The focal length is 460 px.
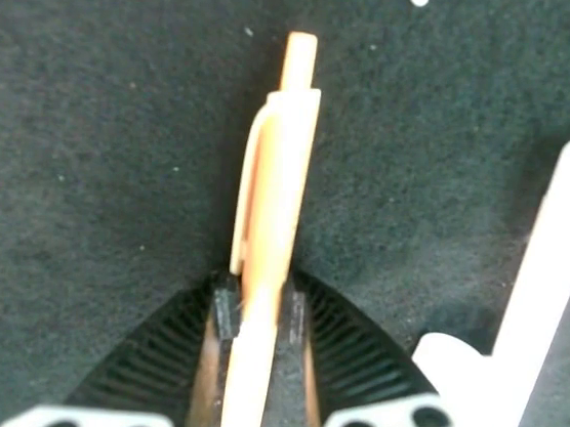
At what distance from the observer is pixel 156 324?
0.344ft

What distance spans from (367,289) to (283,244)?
2.8 centimetres

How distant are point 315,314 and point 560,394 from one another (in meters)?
0.093

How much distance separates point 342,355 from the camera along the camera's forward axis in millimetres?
97

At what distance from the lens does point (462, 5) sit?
0.322 ft

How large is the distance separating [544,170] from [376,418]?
0.076m

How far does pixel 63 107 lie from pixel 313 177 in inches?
2.37

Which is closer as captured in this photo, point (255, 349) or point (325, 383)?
point (325, 383)

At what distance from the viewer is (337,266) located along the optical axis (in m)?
0.126

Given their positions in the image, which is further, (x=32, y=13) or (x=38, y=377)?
(x=38, y=377)

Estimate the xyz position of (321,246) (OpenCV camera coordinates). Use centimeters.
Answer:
(1.0, 0.9, 12.3)

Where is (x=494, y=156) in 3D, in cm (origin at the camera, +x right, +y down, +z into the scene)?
(5.1, -1.4, 11.2)

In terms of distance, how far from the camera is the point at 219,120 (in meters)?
0.109

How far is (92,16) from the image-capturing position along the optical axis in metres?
0.099

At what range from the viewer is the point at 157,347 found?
0.322ft

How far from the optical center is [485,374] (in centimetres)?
14.1

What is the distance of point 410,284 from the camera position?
12.8 centimetres

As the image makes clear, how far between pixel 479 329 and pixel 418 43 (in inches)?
3.28

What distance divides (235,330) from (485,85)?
0.278ft

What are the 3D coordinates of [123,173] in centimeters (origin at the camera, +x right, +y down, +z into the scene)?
(-3.9, -1.0, 11.4)
